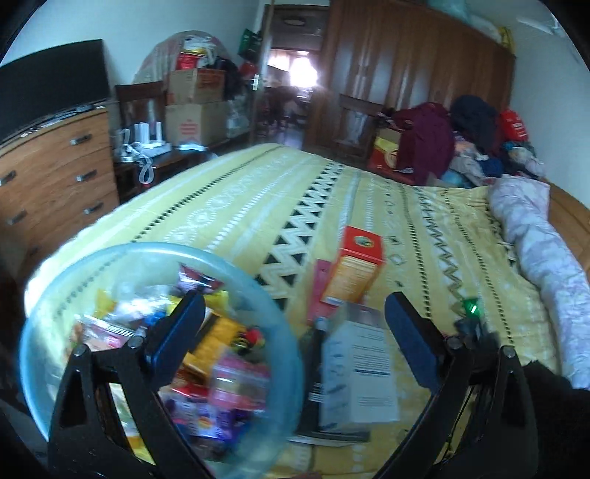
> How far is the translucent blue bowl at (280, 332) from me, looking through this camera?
9.3 in
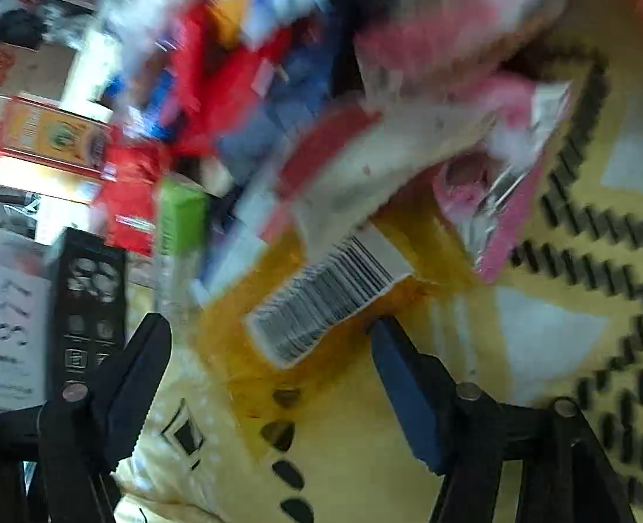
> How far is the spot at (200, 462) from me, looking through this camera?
7.9 in
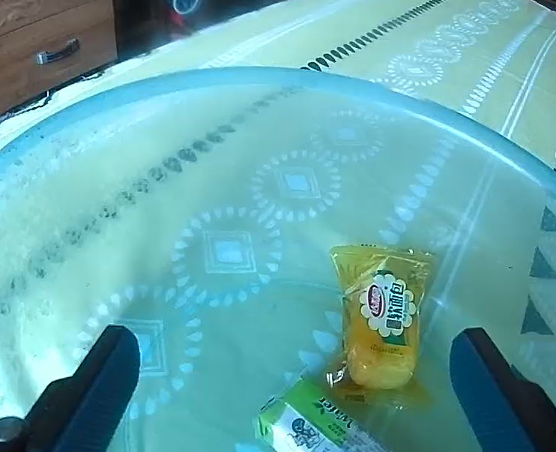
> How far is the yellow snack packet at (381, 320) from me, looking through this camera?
9.9 in
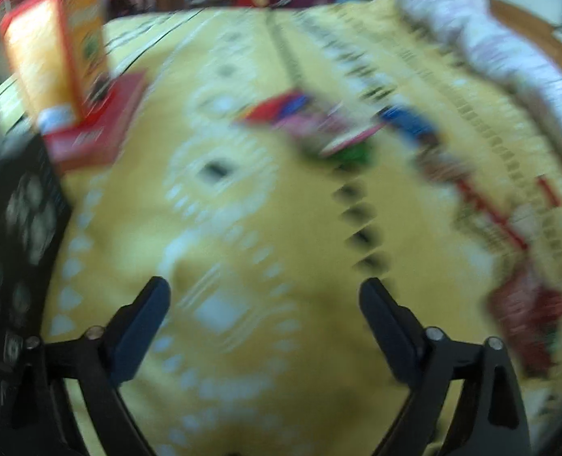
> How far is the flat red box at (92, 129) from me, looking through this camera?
6.5 in
